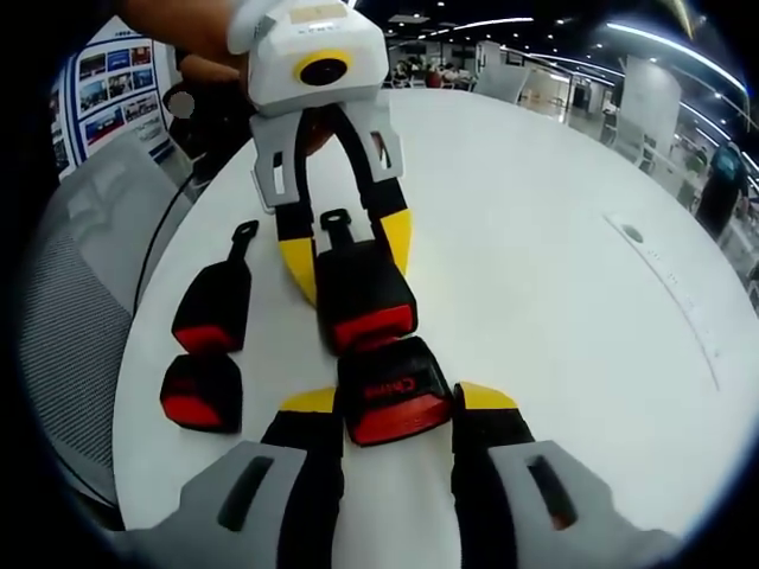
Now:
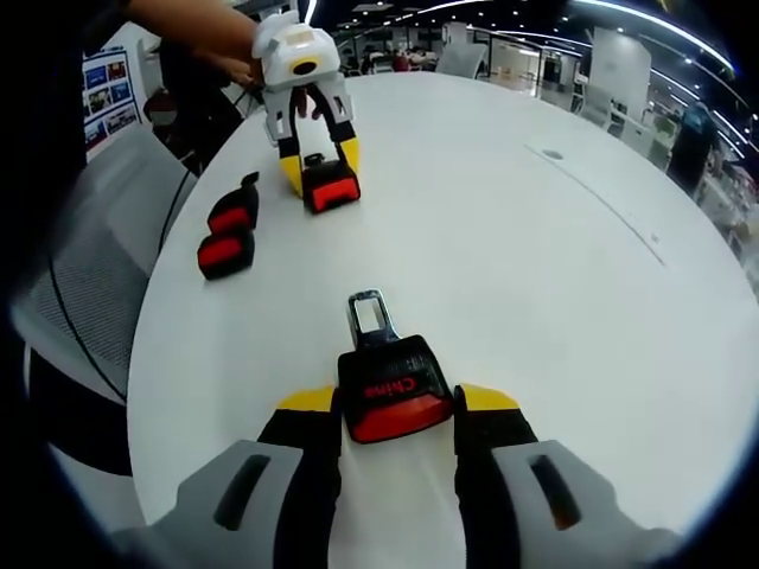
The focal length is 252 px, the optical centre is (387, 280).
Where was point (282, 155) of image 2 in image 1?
[283, 234]
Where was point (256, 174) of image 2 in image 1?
[255, 226]
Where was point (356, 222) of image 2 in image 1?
hidden
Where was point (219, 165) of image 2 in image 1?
[220, 189]
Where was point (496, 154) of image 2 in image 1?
[580, 232]
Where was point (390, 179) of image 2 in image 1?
[459, 280]
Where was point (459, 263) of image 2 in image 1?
hidden
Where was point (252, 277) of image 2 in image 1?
hidden
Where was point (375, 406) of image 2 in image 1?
on the gripper
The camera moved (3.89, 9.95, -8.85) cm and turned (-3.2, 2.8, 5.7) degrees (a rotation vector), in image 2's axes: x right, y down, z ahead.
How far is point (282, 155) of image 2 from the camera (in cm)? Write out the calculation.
Same point in image 1: (283, 234)
Lens distortion: too large to triangulate
Depth ≈ 22.4 cm
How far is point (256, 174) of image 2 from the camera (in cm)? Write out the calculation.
Same point in image 1: (255, 226)
Lens distortion: too large to triangulate
Depth ≈ 30.6 cm
